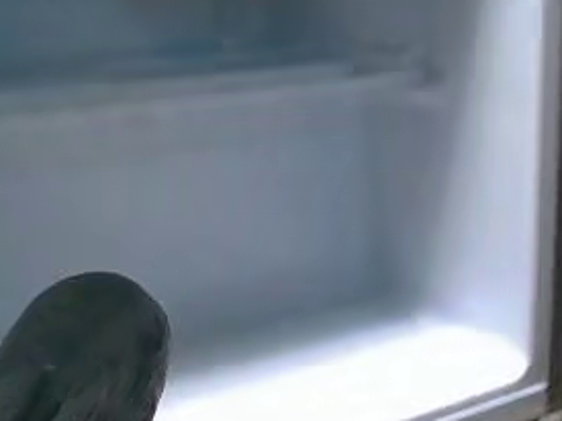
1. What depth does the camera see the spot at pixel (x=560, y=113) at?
approximately 0.466 m
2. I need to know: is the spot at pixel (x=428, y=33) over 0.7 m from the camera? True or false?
false
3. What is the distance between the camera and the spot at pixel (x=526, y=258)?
approximately 0.505 m
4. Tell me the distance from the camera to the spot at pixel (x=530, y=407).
approximately 0.517 m
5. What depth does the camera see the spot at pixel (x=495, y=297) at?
approximately 0.539 m
